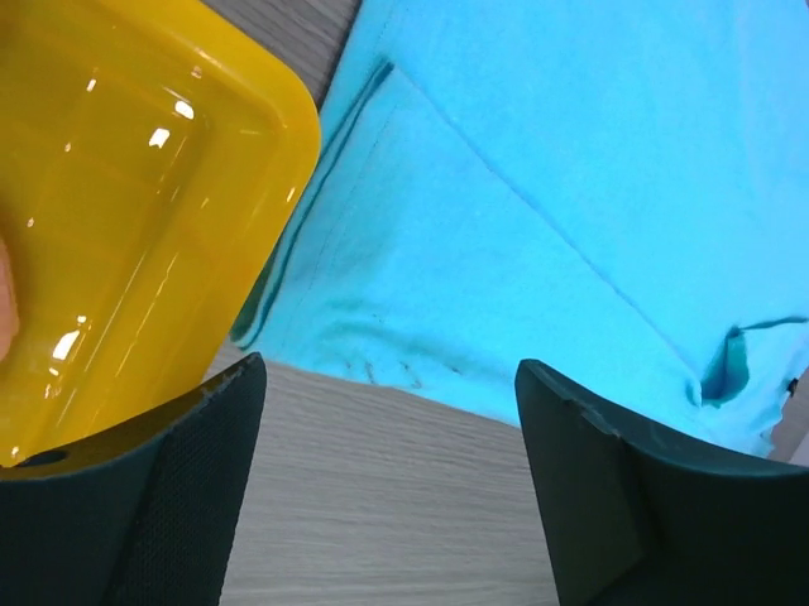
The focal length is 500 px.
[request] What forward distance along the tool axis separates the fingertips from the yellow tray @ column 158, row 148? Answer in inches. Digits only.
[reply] 2.4
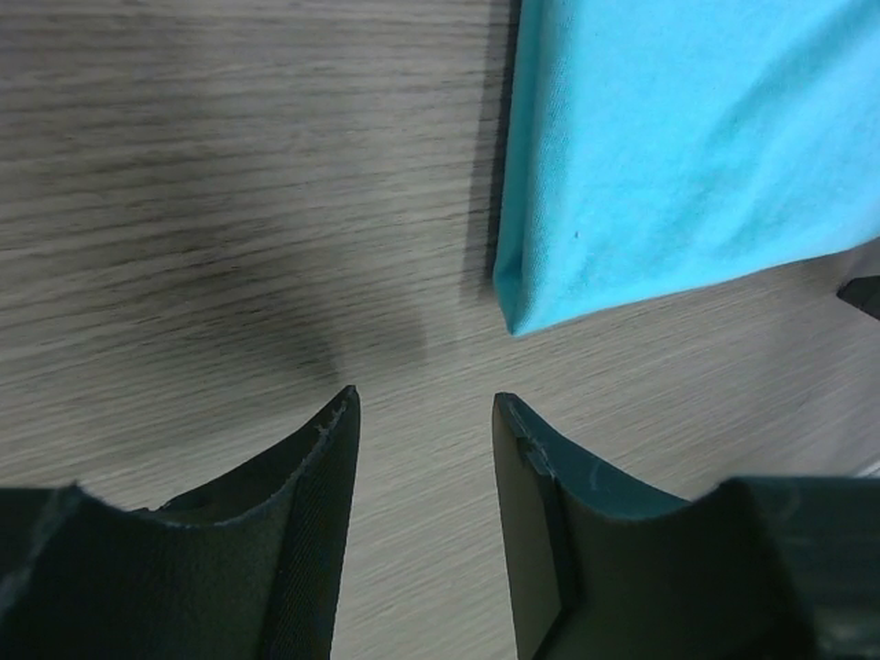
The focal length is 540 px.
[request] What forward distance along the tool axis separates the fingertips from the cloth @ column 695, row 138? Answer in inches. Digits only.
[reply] 2.8
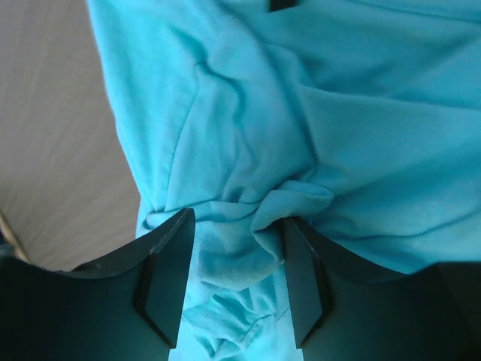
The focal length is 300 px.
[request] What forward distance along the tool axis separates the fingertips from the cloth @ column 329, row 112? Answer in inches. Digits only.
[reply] 0.5
